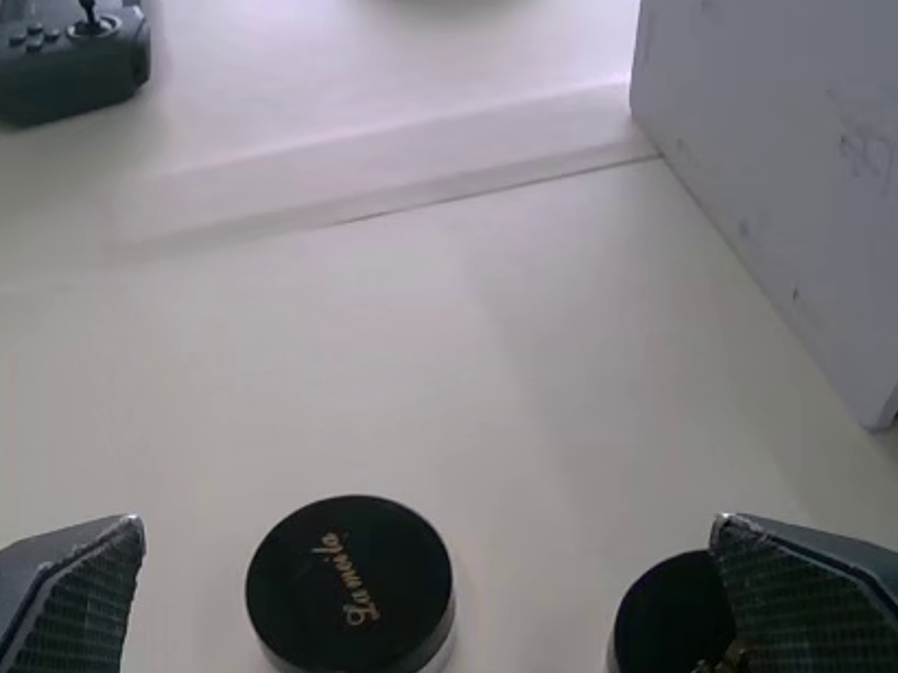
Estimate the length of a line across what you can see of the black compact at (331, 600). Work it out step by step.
Physical size ≈ 4.8 cm
Endpoints: (247, 600), (453, 600)
Apparent size = 453 - 247 = 206 px
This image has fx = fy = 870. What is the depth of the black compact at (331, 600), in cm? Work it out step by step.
Depth = focal length · physical size / apparent size = 870 · 4.8 / 206 = 20.3 cm
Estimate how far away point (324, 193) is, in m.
0.358
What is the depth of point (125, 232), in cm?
36.3
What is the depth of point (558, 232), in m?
0.319
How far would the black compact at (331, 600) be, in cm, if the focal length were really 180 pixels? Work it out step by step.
Depth = focal length · physical size / apparent size = 180 · 4.8 / 206 = 4.2 cm
